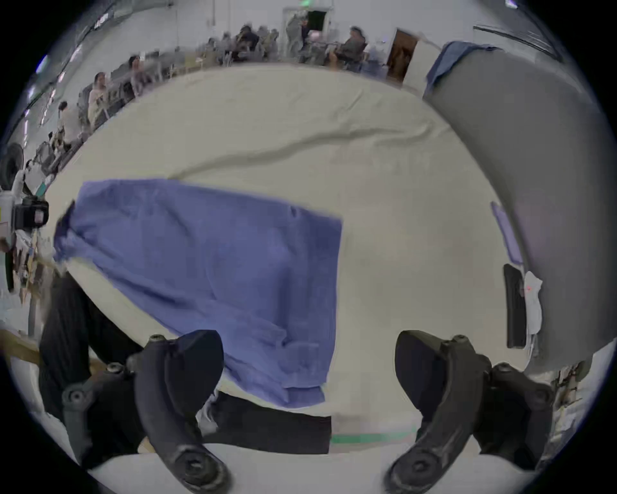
Depth estimate for point (224, 301), please. Use a full sentence.
From where the picture was taken, point (224, 301) is about 175 millimetres away.
Depth estimate for point (366, 218), please. Use a full sentence.
From where the picture was taken, point (366, 218) is about 235 millimetres away.
Depth estimate for point (199, 139), please. Use a full sentence.
From where the picture was taken, point (199, 139) is about 289 millimetres away.
Depth estimate for point (364, 253), please. Use a full sentence.
From where the picture was taken, point (364, 253) is about 211 millimetres away.
Depth estimate for point (192, 170), please. Use a full sentence.
From where the picture was taken, point (192, 170) is about 246 millimetres away.
